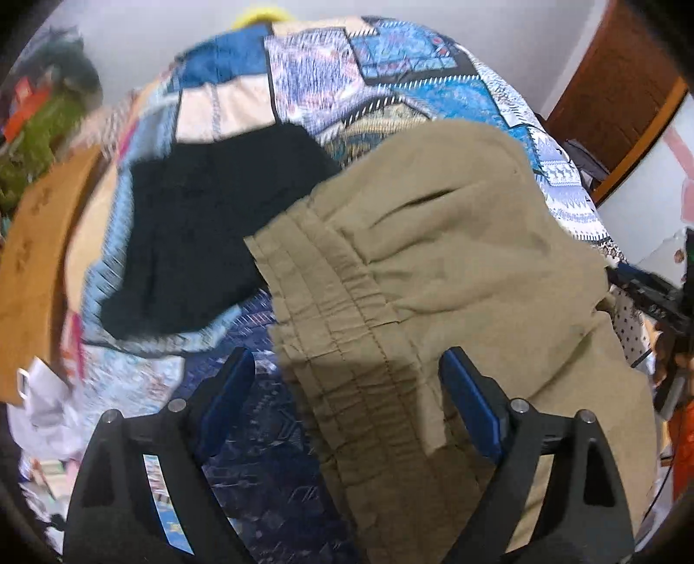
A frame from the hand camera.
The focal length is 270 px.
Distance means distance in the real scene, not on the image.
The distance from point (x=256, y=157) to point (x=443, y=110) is 31 cm.
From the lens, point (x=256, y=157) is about 28 cm away.
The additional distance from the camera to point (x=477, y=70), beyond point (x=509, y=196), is 20 cm.
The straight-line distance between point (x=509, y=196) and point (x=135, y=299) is 32 cm.
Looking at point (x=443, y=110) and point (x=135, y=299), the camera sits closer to point (x=135, y=299).
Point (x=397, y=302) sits 12 cm from the camera.
